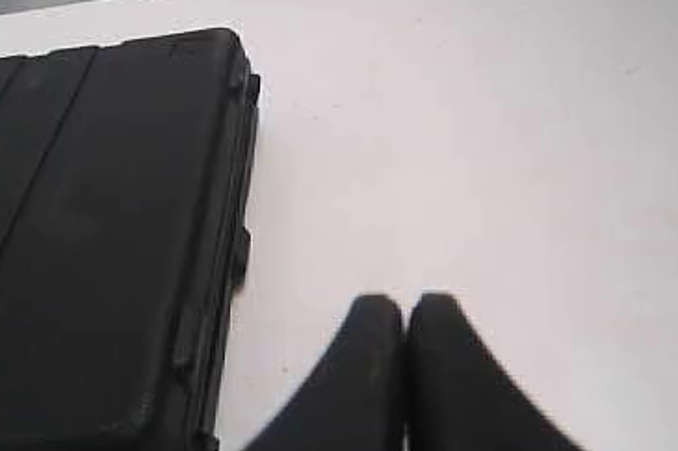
Measured at the fingertips, my distance to the case is 25.2 centimeters.
